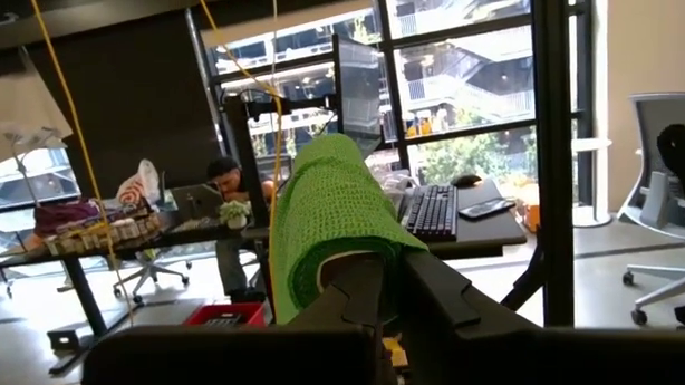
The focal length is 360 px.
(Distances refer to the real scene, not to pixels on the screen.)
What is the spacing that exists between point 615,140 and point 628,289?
1.35m

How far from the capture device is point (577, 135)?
3.08m

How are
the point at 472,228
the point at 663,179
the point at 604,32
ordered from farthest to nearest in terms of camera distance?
the point at 604,32 > the point at 663,179 > the point at 472,228

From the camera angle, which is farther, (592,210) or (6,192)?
(6,192)

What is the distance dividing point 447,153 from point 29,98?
3.88 metres

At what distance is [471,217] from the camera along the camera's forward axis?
1.06 metres

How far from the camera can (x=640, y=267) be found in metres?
2.05

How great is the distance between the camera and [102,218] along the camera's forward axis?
7.194 ft

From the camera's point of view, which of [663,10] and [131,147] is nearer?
[663,10]

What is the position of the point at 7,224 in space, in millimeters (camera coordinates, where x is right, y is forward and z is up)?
(-3302, 3590, -319)

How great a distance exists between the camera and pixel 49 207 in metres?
2.27

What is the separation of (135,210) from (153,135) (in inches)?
46.10

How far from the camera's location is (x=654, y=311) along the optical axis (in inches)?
68.45

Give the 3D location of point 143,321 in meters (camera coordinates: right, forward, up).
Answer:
(-1.535, 2.777, -0.998)

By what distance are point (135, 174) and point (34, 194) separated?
1.03 metres

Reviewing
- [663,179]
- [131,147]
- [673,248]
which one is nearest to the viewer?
[663,179]

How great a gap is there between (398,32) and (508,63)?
0.99m

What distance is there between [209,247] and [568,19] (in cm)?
366.6

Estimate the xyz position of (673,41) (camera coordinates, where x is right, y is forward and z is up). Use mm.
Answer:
(2363, 2507, 1076)

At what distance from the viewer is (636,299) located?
1.88 meters

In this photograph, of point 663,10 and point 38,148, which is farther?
point 38,148

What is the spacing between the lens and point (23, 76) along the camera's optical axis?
3312 mm

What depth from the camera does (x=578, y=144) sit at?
2.90m
